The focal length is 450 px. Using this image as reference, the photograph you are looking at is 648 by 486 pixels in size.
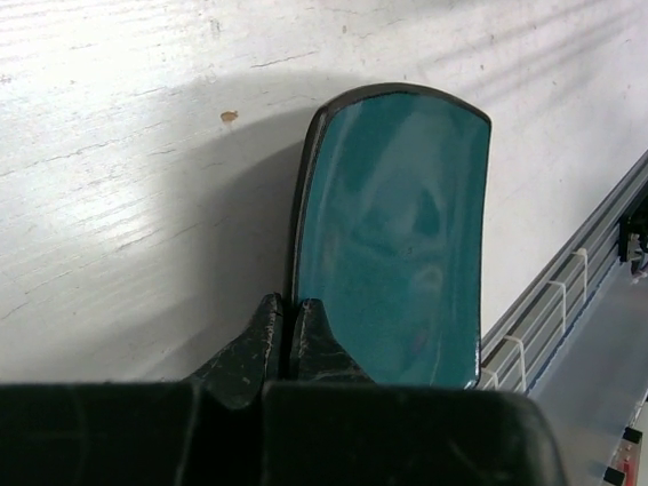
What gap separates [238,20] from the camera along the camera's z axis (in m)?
0.158

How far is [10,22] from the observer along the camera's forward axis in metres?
0.113

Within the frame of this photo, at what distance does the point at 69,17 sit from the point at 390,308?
15.2 cm

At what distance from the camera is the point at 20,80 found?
0.379ft

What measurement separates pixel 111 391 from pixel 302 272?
0.354 feet

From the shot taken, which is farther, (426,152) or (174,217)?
(426,152)

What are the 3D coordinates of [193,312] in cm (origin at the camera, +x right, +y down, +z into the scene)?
(-4.8, 2.5, 16.2)

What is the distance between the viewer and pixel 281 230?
0.609 feet

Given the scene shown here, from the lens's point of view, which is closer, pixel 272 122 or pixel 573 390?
pixel 272 122

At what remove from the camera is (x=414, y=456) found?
0.031 metres

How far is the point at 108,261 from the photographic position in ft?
0.451

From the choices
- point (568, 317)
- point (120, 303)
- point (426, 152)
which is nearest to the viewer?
point (120, 303)

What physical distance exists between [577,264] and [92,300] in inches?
19.42

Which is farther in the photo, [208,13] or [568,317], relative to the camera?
[568,317]

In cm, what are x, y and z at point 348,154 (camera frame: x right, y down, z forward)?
(0.8, -3.1, 16.0)

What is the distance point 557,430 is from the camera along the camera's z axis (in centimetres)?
52.9

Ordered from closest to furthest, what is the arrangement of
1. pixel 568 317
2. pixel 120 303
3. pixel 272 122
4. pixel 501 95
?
pixel 120 303 < pixel 272 122 < pixel 501 95 < pixel 568 317

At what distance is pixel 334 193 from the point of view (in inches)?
6.22

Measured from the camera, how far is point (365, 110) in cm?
16.3

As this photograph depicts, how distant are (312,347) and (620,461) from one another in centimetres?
101.2

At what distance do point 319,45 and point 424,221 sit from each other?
88 millimetres

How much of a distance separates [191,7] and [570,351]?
1.743 feet

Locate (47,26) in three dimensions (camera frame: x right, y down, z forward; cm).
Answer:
(-7.4, -5.8, 11.8)
